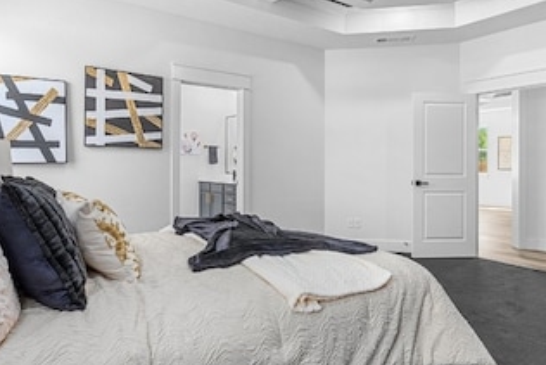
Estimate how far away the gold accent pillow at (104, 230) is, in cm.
159.8
